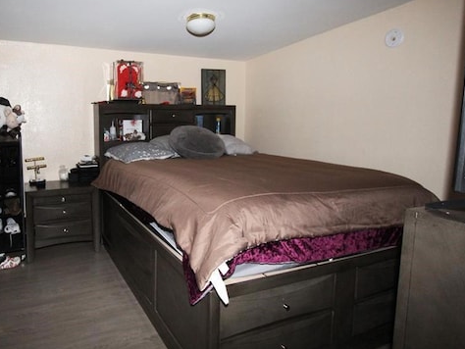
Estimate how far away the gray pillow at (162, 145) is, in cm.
299.8
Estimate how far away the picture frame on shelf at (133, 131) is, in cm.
339.5
